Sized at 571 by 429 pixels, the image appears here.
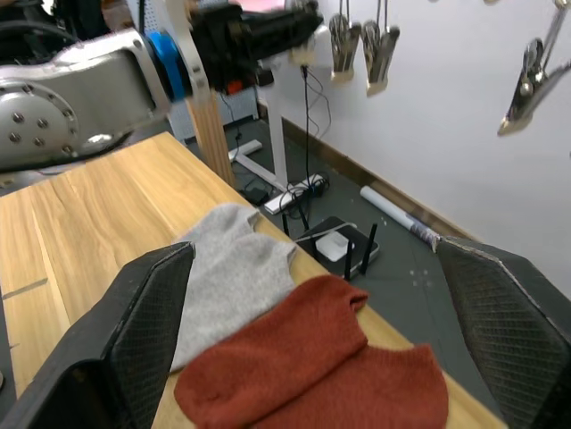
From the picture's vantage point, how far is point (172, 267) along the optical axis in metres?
0.09

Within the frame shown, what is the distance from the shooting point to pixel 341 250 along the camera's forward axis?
1.15 metres

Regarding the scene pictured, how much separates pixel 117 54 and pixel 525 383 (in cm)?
24.3

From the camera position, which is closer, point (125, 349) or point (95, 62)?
point (125, 349)

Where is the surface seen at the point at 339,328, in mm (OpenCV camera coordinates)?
(49, 97, 305)

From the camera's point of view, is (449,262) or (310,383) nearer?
(449,262)

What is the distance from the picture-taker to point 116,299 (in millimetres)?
70

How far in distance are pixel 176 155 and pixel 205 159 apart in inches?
1.84

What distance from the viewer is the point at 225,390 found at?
0.28 meters

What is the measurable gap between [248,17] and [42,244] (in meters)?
0.38

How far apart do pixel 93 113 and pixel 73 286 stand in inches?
9.74

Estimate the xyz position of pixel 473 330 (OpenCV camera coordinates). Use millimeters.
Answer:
(47, 28, 85)

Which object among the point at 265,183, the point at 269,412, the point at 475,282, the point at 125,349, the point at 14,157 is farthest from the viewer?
the point at 265,183

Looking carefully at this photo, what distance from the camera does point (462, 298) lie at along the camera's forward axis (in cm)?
9.0

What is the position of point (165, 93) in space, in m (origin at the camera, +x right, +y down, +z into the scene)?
(-0.080, -0.083, 0.237)

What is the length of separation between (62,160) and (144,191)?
0.967 ft

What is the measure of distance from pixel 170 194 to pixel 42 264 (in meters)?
0.17

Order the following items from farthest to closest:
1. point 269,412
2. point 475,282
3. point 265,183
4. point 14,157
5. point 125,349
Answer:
point 265,183, point 269,412, point 14,157, point 475,282, point 125,349

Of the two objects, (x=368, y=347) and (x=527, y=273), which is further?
(x=368, y=347)

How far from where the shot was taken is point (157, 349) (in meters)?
0.08

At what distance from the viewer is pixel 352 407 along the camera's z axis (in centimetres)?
26.3

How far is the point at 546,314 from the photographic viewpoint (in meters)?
0.06

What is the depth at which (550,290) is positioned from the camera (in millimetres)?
68
